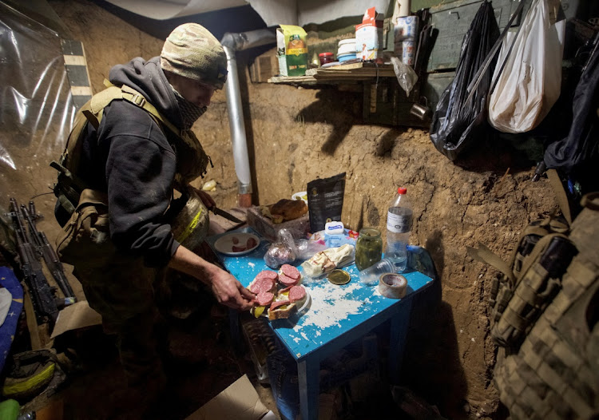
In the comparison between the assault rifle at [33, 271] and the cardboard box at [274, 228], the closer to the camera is the cardboard box.
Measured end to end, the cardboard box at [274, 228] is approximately 0.26 m.
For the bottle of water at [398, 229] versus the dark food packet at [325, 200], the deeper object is the dark food packet.
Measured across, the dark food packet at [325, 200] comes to 0.15 m.
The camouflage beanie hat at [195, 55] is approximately 0.21 m in width.
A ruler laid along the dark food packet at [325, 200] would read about 0.25 m.
